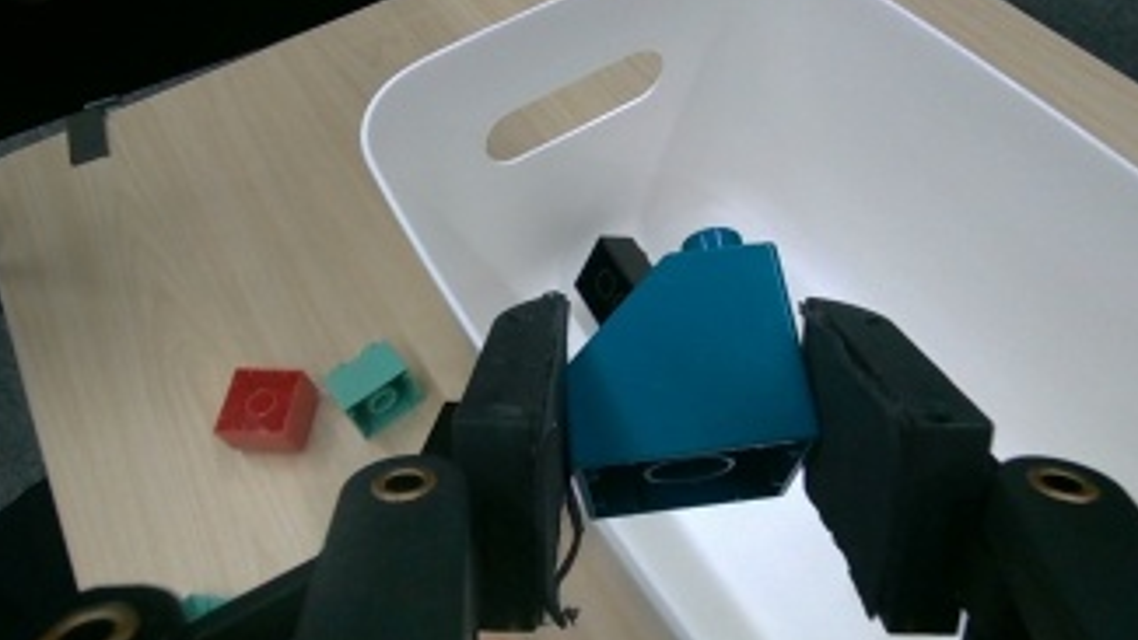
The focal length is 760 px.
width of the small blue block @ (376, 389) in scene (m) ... 0.03
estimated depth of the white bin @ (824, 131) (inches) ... 12
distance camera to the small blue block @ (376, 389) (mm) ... 327
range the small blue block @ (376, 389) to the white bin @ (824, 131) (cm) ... 22
